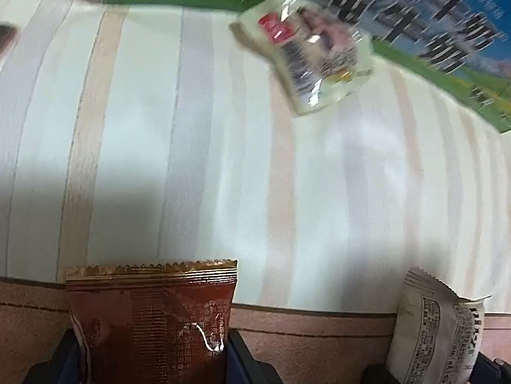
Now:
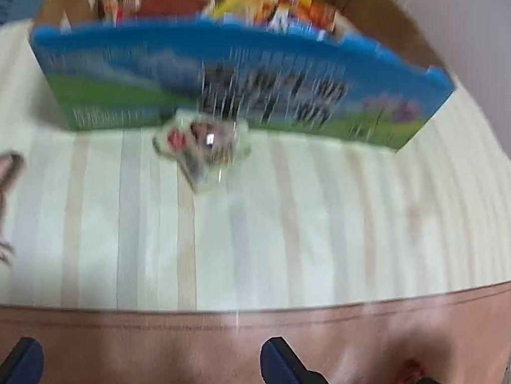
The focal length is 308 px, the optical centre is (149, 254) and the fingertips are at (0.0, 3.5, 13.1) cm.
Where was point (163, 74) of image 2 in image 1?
out of view
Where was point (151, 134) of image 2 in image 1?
[229, 17]
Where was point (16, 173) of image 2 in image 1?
out of view
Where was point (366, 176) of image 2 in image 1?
[480, 153]
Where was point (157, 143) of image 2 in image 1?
[243, 27]
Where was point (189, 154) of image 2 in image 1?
[295, 51]
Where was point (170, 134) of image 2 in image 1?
[264, 18]
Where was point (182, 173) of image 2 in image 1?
[278, 79]
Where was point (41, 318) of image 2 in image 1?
[18, 295]
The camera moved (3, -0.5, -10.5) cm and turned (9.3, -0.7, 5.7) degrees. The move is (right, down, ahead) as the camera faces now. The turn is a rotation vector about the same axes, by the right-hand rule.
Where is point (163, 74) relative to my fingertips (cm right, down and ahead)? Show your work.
Same point in image 1: out of view, so can't triangulate
Depth by eye ≈ 18.2 cm
Right of the camera ≈ 1.0 cm
Down from the camera ≈ -12.1 cm
From the fingertips = (right, down, depth) − fingertips = (1.0, -12.1, 18.2) − (0.0, 3.5, 13.1) = (1.0, -15.6, 5.1) cm
Is that point where the fingertips would close? no
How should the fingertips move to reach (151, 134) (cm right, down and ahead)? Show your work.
Same point in image 1: (229, 17)
Lens distortion: too large to triangulate
Depth by eye ≈ 23.8 cm
Right of the camera ≈ 0.1 cm
Down from the camera ≈ -9.7 cm
From the fingertips = (right, down, depth) − fingertips = (0.1, -9.7, 23.8) − (0.0, 3.5, 13.1) = (0.1, -13.2, 10.7) cm
Is that point where the fingertips would close? no
